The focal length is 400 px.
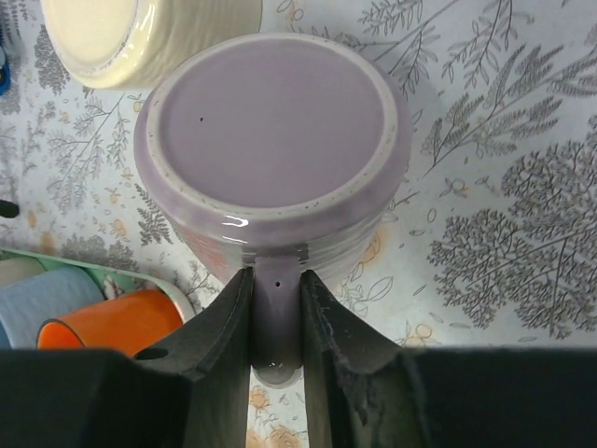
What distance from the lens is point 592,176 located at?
0.174 metres

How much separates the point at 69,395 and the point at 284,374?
0.337 feet

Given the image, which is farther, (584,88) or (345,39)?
(345,39)

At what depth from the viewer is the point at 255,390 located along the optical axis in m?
0.304

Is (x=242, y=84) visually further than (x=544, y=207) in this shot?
No

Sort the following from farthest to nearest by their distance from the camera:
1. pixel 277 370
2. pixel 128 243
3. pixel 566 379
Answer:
pixel 128 243
pixel 277 370
pixel 566 379

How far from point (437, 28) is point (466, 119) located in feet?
0.149

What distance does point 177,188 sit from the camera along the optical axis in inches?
5.00

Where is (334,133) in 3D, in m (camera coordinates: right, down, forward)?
(0.012, -0.031, 0.140)

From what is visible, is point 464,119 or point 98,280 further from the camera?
point 98,280

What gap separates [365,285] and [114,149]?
0.242 metres

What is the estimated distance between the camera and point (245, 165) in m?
0.136

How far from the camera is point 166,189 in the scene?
0.420 feet

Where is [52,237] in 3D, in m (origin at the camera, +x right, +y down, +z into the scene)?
(-0.267, 0.015, 0.422)

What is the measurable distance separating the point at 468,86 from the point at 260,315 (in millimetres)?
146

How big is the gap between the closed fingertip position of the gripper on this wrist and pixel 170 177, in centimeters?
5.3

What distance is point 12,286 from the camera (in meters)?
0.342

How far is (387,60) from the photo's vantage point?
0.683 ft

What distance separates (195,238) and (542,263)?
157mm

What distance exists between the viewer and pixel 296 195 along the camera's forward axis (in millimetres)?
129

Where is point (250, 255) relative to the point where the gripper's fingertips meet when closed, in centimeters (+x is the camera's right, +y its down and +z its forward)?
(-0.8, -1.0, -1.7)

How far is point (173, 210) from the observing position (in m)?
0.128

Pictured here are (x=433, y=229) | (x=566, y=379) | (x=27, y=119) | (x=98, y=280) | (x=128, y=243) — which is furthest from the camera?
(x=27, y=119)

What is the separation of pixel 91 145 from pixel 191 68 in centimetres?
24.7

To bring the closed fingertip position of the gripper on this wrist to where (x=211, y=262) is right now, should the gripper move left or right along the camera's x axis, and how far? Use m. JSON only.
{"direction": "left", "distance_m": 0.026}

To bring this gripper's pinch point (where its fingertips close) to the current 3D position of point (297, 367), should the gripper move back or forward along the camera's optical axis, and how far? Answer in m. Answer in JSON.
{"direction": "back", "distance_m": 0.022}

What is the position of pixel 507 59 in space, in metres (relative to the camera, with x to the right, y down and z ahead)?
(0.092, -0.073, 0.182)
